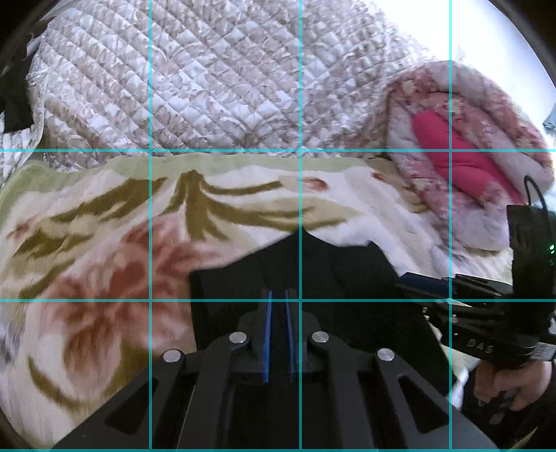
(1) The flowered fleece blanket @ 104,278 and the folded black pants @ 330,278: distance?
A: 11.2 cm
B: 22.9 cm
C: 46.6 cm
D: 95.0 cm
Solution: B: 22.9 cm
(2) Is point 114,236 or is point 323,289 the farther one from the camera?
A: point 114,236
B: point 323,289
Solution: A: point 114,236
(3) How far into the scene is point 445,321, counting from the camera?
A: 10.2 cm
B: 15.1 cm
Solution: A: 10.2 cm
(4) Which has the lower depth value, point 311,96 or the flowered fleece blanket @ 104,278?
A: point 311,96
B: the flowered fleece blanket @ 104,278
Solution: B: the flowered fleece blanket @ 104,278
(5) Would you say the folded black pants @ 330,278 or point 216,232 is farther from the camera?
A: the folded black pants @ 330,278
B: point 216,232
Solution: B: point 216,232
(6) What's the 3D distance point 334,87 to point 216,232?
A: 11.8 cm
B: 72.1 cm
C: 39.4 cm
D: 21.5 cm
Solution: C: 39.4 cm
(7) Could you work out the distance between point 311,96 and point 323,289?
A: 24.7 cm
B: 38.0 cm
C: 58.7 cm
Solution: B: 38.0 cm
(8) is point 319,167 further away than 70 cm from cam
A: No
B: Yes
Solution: A: No
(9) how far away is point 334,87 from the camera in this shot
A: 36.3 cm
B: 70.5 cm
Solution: A: 36.3 cm
